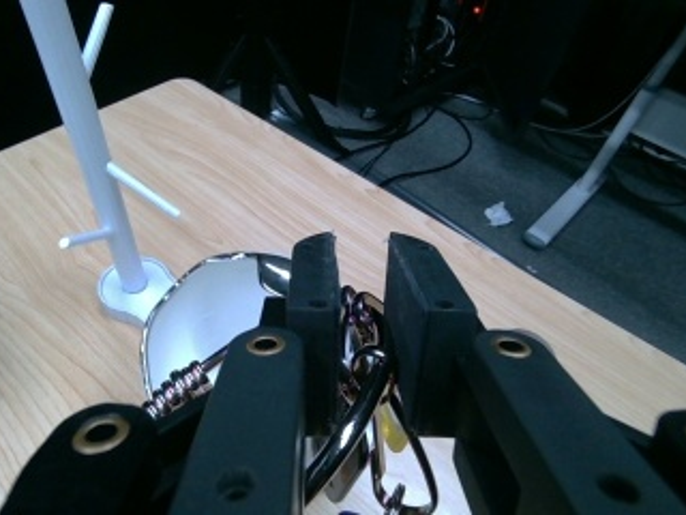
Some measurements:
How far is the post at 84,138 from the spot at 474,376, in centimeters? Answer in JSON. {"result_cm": 27.5}
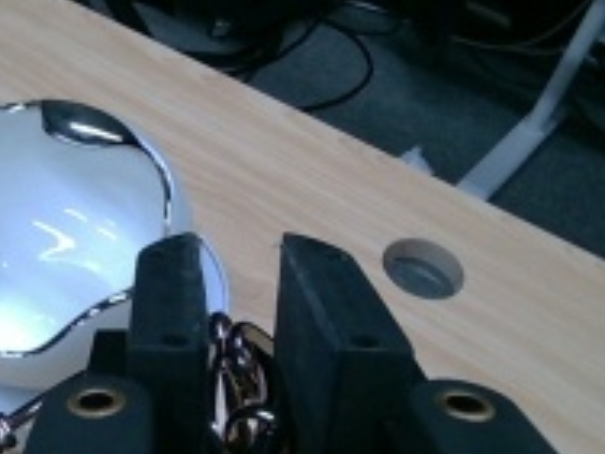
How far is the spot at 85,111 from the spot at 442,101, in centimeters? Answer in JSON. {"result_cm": 154.7}
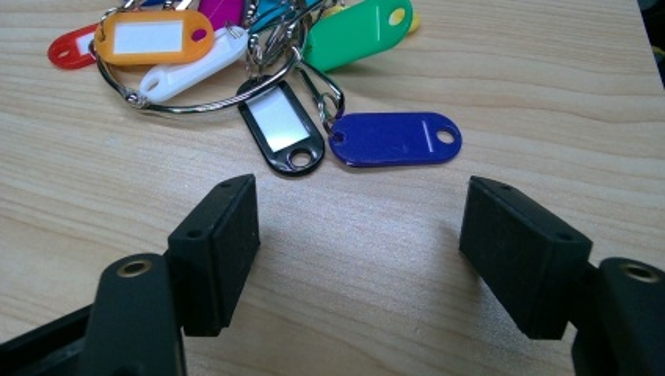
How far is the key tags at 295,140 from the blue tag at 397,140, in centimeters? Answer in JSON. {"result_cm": 3.7}
